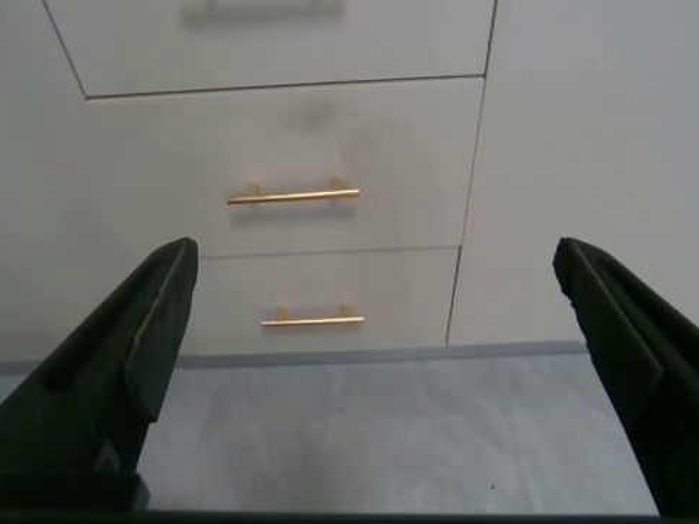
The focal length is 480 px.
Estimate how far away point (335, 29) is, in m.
0.44
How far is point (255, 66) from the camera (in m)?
0.47
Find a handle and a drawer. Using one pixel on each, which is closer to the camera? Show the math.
Handle: at (338, 194), depth ≈ 55.9 cm
Drawer: at (158, 45), depth ≈ 44.9 cm
Comparison: 44.9 < 55.9
Closer to the camera: drawer
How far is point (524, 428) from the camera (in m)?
0.72
